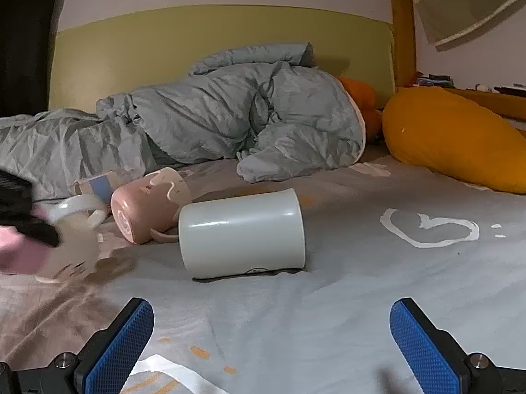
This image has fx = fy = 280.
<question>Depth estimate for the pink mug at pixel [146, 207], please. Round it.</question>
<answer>I'd say 33cm.</answer>
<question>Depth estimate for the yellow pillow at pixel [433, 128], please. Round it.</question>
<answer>I'd say 60cm.</answer>
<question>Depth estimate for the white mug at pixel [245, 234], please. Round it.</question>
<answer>I'd say 25cm.</answer>
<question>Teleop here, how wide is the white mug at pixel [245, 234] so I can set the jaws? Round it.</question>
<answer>That'd be about 7cm.</answer>
